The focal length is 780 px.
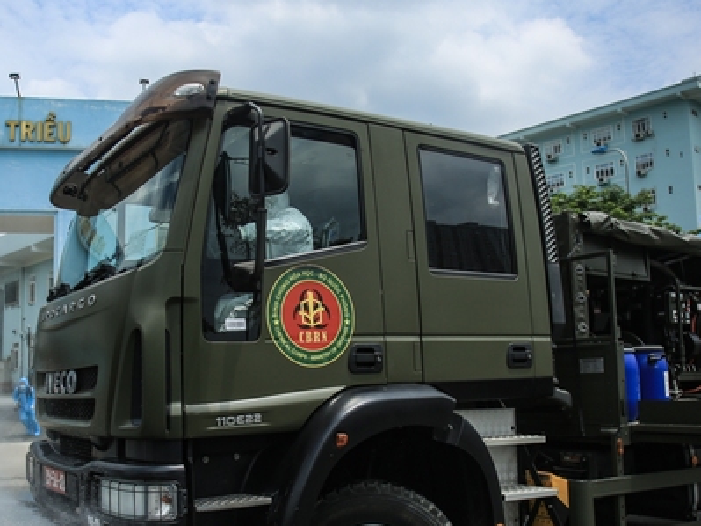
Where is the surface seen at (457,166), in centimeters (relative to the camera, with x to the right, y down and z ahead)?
(61, -56, 458)

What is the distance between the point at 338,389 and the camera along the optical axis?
12.2 ft

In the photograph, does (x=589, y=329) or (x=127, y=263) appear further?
(x=589, y=329)

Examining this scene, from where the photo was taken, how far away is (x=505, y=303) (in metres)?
4.53

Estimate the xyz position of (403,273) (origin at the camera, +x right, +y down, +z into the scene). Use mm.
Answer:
(272, 57, 4103)

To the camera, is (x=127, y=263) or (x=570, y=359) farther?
(x=570, y=359)

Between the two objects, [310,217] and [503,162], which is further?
[503,162]

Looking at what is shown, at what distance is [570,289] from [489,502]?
177 cm

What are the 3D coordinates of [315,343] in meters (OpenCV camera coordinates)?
(-0.17, 0.39, 3.71)

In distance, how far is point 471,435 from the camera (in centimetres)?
399

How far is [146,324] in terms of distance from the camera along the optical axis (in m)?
3.34

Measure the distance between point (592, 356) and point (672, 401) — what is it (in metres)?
0.61

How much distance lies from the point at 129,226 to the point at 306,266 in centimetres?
95

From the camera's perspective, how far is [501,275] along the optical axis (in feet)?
15.0

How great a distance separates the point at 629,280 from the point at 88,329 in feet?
12.9

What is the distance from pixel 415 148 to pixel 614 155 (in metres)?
48.8

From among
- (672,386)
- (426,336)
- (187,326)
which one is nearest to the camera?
(187,326)

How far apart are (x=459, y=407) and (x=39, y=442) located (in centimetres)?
250

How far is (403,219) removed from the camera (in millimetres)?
4178

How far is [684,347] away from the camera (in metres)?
6.23

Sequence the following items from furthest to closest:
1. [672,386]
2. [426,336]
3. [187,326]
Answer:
[672,386]
[426,336]
[187,326]

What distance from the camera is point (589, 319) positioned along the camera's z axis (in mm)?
5429

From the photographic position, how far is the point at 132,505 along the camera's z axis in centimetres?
322
